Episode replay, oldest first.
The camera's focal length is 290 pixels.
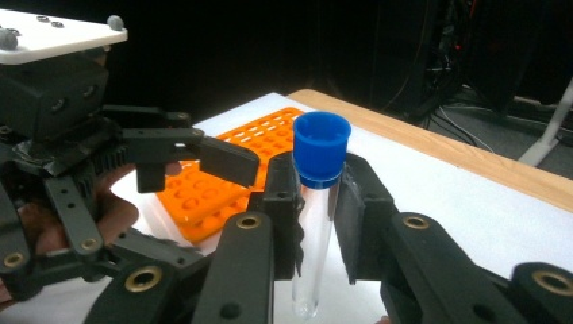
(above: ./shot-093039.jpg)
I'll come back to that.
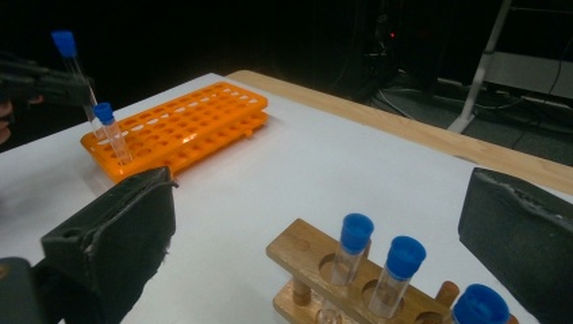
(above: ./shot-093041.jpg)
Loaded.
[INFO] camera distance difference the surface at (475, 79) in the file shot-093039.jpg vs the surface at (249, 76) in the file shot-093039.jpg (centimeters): 35.5
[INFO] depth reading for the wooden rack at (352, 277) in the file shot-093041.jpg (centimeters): 17.1
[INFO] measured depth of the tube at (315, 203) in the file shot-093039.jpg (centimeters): 7.9
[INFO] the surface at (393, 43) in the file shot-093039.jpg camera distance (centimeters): 138.4
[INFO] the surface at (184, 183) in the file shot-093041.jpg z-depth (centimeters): 38.2
